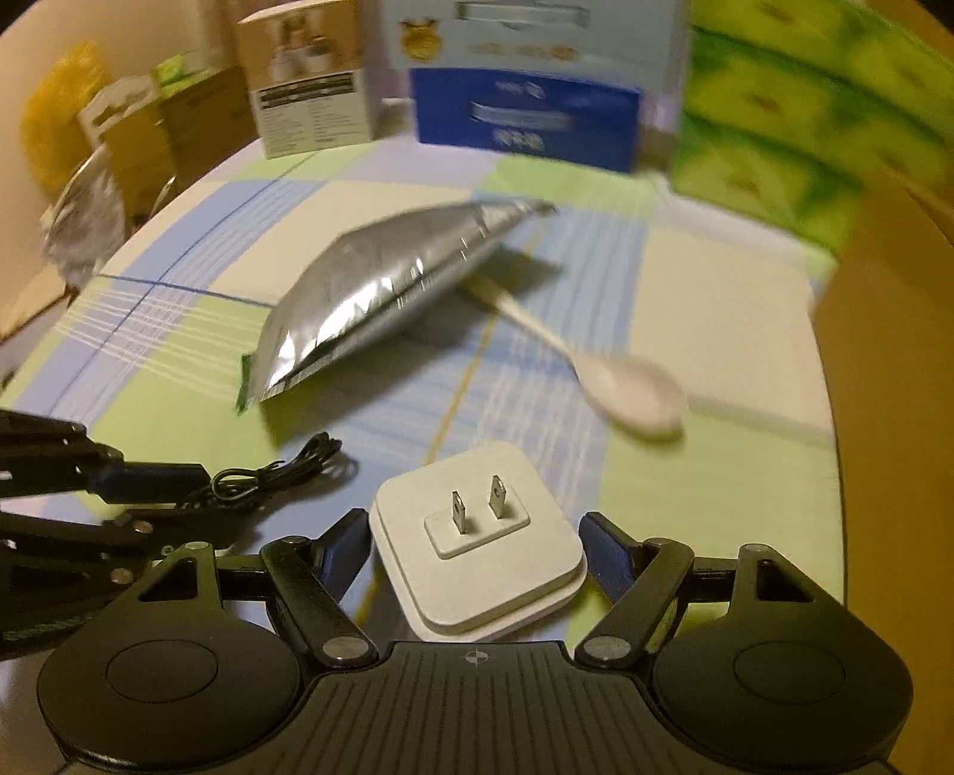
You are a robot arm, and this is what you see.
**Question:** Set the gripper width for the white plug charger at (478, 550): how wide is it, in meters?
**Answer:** 0.053 meters

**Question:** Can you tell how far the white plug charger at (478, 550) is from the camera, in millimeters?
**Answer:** 119 millimeters

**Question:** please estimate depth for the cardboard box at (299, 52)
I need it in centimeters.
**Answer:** 31.4 centimeters

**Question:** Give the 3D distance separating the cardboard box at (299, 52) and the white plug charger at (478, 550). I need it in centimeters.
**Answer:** 48.1 centimeters

